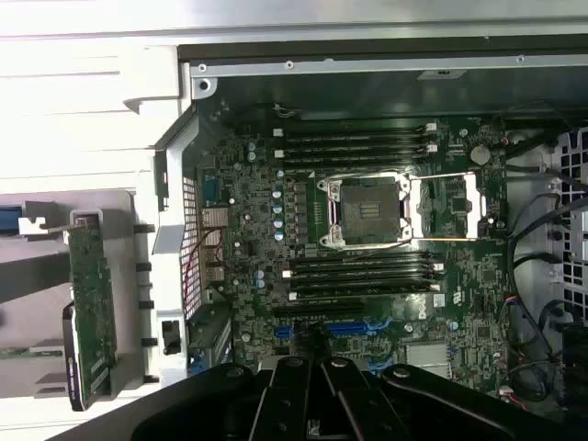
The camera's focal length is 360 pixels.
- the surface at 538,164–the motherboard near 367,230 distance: 8 inches.
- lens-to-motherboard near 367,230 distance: 14 inches.
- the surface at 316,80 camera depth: 9 inches.
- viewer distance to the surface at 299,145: 14 inches.
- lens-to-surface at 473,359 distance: 15 inches.
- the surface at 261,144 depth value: 14 inches.
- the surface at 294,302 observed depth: 14 inches.
